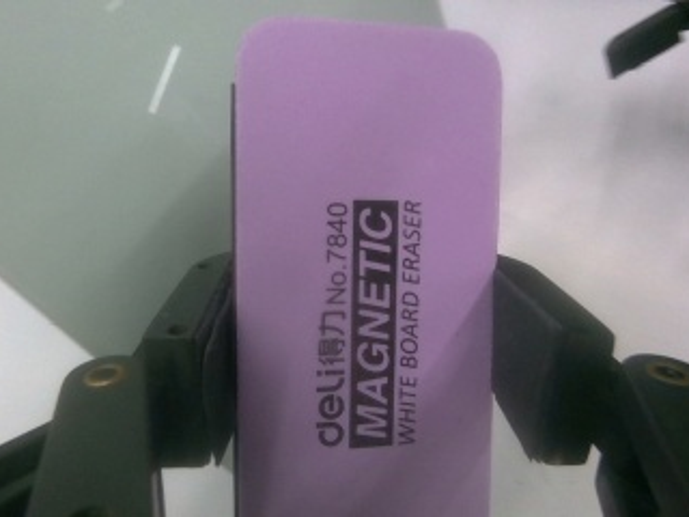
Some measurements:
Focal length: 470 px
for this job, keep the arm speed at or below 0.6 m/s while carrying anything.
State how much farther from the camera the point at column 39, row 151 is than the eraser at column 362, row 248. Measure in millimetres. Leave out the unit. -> 21
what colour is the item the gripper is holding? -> light purple
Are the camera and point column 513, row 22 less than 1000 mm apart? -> Yes
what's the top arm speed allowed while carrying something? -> the arm can go up to 0.6 m/s while carrying.
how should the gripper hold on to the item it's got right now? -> keep a gentle, even squeeze on both sides so it doesn't slip or get dented.
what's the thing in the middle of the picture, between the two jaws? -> a magnetic whiteboard eraser
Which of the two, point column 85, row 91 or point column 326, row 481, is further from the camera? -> point column 85, row 91
